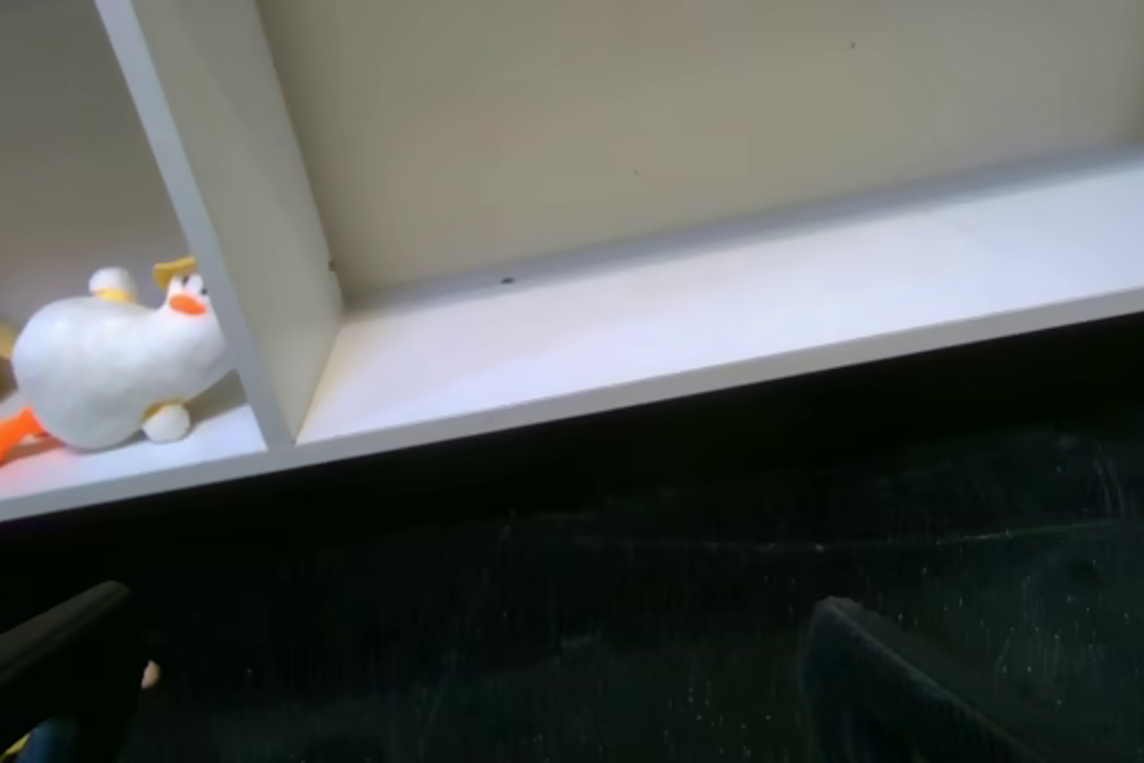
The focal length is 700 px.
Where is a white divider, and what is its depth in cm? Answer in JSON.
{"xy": [191, 45], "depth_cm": 28.8}
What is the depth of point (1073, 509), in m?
0.307
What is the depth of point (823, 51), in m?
0.431
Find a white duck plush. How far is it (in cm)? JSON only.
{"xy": [117, 361], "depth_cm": 33.3}
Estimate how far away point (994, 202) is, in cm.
41.1
